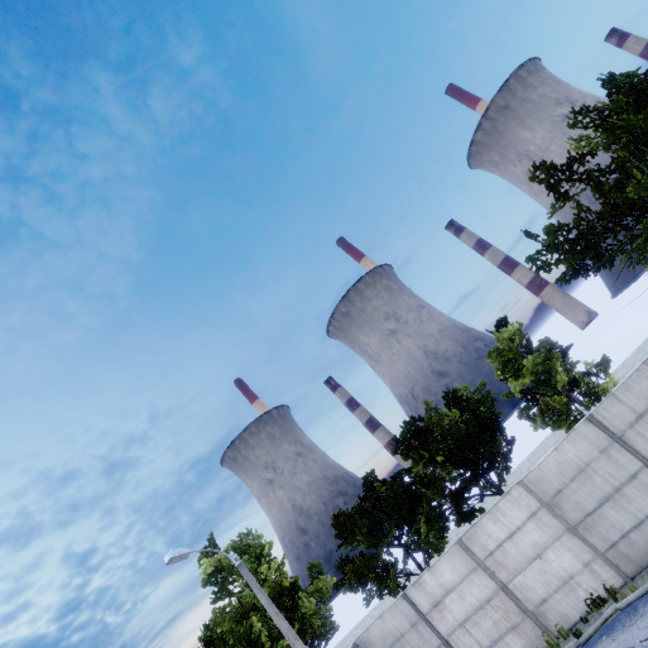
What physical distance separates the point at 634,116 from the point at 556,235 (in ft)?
14.8

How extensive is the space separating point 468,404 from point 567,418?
4361 millimetres

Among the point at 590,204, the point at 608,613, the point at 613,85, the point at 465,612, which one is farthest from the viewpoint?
the point at 590,204

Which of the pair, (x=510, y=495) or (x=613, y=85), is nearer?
(x=510, y=495)

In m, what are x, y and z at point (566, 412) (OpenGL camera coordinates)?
(9.50, -3.48, -15.45)

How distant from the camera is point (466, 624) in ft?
42.6

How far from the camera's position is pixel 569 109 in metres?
78.9

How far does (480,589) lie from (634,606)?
13.8 ft

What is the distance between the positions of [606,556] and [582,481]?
2148 mm

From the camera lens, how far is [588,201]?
77.4 m

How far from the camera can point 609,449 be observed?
37.5ft

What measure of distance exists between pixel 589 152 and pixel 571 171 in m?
1.34

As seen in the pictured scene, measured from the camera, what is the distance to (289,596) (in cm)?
1888

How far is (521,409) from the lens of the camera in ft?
53.8

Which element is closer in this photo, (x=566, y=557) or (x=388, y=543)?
(x=566, y=557)

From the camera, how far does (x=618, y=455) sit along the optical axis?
11341 millimetres

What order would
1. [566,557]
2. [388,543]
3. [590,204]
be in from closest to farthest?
[566,557]
[388,543]
[590,204]

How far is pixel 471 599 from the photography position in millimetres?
12963

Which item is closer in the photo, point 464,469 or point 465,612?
point 465,612

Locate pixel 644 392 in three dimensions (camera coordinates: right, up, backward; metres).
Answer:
(9.08, -1.95, -11.12)

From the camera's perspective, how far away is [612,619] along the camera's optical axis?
10574 mm

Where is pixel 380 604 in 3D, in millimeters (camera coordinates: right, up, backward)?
(5632, -27457, -38886)

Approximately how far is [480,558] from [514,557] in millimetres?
1054
